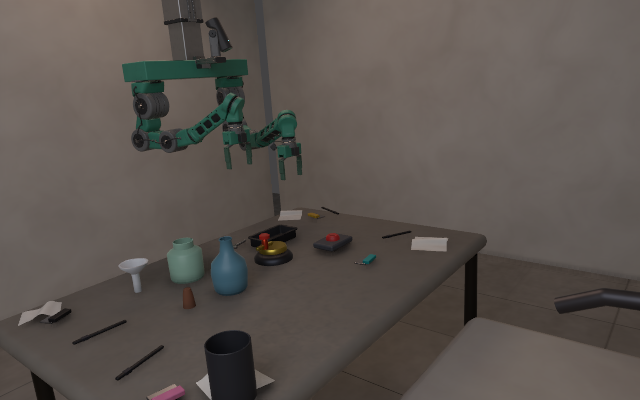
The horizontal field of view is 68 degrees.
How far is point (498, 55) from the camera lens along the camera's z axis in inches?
123.93

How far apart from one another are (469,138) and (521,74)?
1.782 ft

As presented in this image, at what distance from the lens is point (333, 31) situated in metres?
3.889

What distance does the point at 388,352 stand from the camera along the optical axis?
7.796 feet

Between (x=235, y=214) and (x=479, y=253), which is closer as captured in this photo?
(x=479, y=253)

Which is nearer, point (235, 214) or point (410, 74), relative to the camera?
point (410, 74)

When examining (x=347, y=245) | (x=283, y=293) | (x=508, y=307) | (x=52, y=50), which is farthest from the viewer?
(x=52, y=50)

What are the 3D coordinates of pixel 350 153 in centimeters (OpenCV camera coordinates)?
(26.1, -39.7, 407.2)

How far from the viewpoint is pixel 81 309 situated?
1.378 meters

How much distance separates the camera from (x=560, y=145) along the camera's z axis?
3045 mm

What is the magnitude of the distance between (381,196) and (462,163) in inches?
30.15

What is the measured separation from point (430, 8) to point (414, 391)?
112.60 inches

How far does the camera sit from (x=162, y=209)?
149.55 inches

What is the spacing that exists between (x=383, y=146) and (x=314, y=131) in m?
0.715

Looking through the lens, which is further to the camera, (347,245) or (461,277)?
(461,277)

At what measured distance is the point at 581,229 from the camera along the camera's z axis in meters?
3.086

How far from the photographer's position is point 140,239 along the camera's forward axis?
12.049 feet

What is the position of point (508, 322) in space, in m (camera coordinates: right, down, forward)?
(1.020, 0.663, 2.577)

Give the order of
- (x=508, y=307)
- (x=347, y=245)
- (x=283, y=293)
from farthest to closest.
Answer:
(x=508, y=307) > (x=347, y=245) > (x=283, y=293)

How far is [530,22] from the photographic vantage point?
298.5cm

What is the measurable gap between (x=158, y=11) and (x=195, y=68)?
5.700ft

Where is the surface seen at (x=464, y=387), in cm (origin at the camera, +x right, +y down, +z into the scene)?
(37.3, 48.4, 123.0)

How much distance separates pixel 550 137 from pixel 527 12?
0.798 metres
